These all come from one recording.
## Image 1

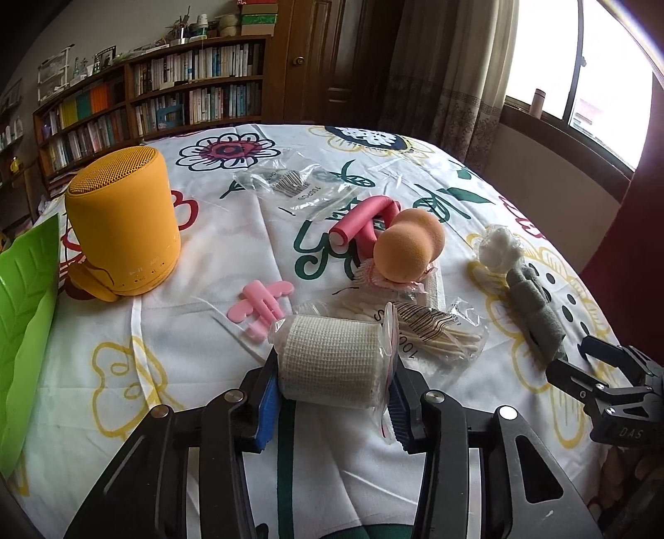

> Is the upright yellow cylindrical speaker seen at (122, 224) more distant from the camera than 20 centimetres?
no
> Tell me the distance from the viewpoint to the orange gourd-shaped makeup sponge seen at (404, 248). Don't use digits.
thirteen centimetres
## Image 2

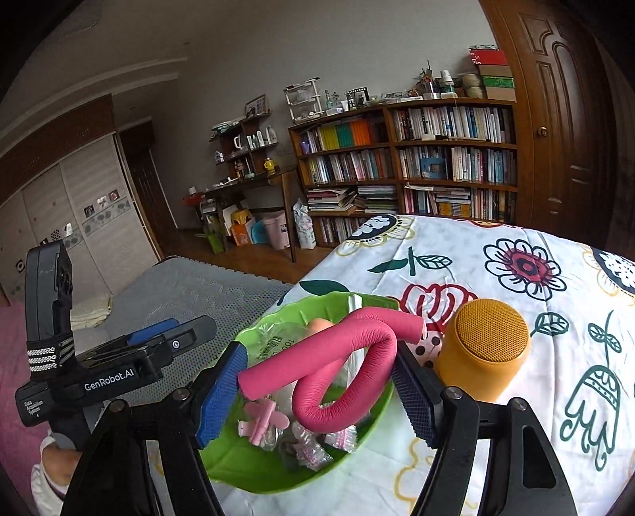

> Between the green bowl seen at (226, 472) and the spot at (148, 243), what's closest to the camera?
the green bowl seen at (226, 472)
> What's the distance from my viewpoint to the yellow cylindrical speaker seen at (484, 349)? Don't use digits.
thirteen centimetres
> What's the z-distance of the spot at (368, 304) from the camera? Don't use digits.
twenty-six centimetres
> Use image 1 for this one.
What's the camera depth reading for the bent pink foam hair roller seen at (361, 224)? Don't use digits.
eighteen centimetres
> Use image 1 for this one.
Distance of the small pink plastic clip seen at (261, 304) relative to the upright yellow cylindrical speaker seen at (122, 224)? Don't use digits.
nine centimetres
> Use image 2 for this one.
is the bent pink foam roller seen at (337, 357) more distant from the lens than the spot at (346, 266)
no
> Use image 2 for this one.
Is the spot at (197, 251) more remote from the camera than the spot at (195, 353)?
yes
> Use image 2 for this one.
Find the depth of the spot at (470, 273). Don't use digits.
thirty-one centimetres
